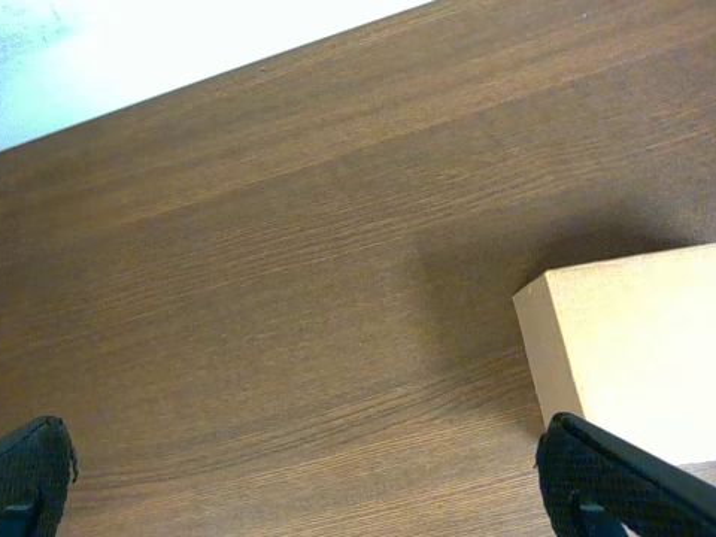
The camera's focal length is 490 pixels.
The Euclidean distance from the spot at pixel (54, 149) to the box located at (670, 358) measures 0.624 m.
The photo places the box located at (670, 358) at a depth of 0.325 m.
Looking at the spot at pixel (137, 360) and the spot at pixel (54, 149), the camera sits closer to the spot at pixel (137, 360).
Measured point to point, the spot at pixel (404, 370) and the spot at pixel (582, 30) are 0.396 m apart.
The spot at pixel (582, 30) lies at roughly 0.521 m from the camera.
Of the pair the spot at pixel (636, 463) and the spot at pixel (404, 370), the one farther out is the spot at pixel (404, 370).
